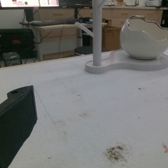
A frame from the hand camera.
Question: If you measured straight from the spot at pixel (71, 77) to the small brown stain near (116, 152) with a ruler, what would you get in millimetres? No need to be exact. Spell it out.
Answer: two hundred ten millimetres

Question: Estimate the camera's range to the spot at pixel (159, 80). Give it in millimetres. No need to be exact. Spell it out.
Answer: three hundred twelve millimetres

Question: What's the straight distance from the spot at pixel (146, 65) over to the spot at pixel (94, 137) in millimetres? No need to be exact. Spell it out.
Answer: two hundred fifty-six millimetres

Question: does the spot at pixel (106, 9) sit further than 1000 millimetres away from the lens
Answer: yes

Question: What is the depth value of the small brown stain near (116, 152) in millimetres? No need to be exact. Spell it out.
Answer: one hundred fifty-seven millimetres

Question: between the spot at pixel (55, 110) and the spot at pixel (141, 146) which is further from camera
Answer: the spot at pixel (55, 110)

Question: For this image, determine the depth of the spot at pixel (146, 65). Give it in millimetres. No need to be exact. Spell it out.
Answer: three hundred sixty-two millimetres

